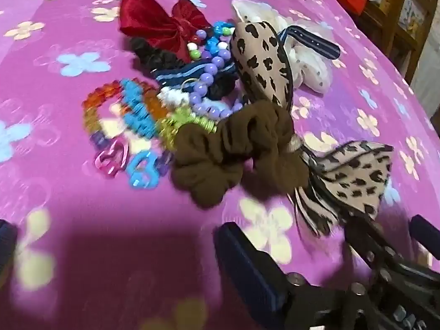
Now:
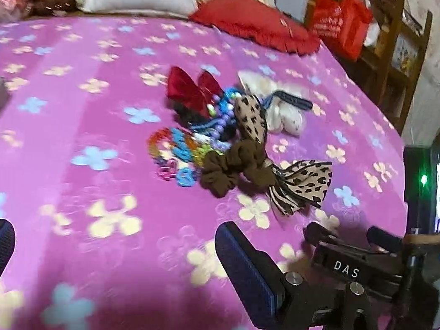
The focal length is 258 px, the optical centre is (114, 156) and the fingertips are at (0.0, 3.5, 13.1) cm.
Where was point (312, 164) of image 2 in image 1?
[366, 151]
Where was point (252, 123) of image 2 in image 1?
[267, 70]
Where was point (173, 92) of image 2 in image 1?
[128, 23]
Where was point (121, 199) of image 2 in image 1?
[26, 216]
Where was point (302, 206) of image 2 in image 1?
[343, 217]
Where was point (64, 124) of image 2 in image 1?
out of view
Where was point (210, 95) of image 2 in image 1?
[191, 30]
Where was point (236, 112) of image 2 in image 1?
[236, 51]
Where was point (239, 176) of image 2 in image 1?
[244, 167]
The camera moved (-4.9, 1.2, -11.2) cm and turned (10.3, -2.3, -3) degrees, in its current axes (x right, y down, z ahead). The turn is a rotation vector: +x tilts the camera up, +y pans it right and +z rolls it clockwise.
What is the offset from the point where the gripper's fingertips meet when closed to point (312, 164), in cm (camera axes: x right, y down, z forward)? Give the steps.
Same point in image 1: (366, 151)
Lens distortion: too large to triangulate
Depth by eye ≈ 19.3 cm
Right of the camera ≈ 18.9 cm
Down from the camera ≈ 0.8 cm
Offset = (right, down, depth) − fingertips = (18.9, 0.8, 19.3) − (0.0, 3.5, 13.1) = (18.9, -2.7, 6.2) cm
If I closed now, would that point be between the fingertips? no
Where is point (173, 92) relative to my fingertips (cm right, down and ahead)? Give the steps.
Same point in image 1: (128, 23)
Lens distortion: significant, but it mostly cancels in the depth
With the camera's turn undone = (128, 23) rotated by (-10.3, 2.3, 3) degrees = (142, 78)
Disparity in x = 142 − 173 = -31 px
Pixels from centre = 142 − 114 = 28 px
Depth = (focal length × move right − pixels from centre × move ahead) ÷ disparity = (258 × (-4.9) − 28 × (-11.2)) ÷ (-31) = (-1264.2 − (-313.6)) ÷ (-31) = -950.6 ÷ (-31) = 30.7 cm
Right of the camera ≈ 7.3 cm
Down from the camera ≈ -8.0 cm
Offset = (right, down, depth) − fingertips = (7.3, -8.0, 30.7) − (0.0, 3.5, 13.1) = (7.3, -11.5, 17.6) cm
If I closed now, would that point be between the fingertips? no
